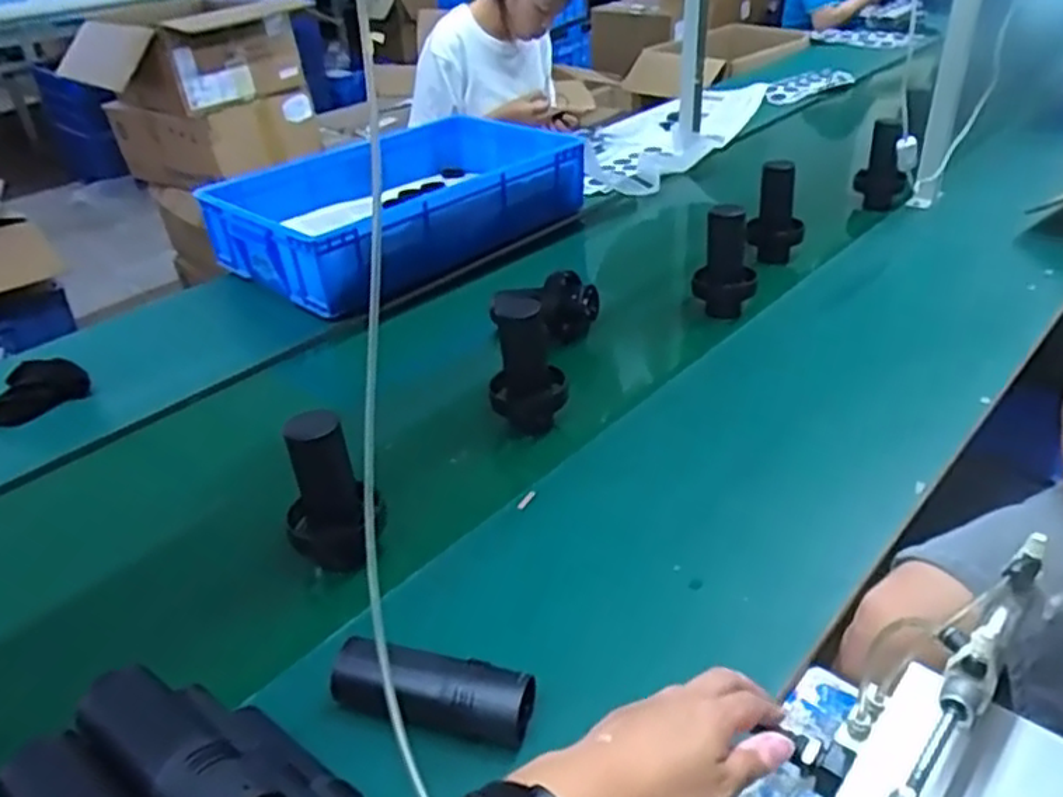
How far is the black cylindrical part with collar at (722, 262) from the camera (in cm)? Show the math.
Edge pixels: (740, 206), (712, 318)
Real size ≈ 17.4 cm
Size in pixels = √((740 - 712)² + (318 - 206)²) = 115 px
Focal length ≈ 810 px
Distance = focal length × real size / size in pixels = 810 × 17.4 / 115 = 122.6 cm
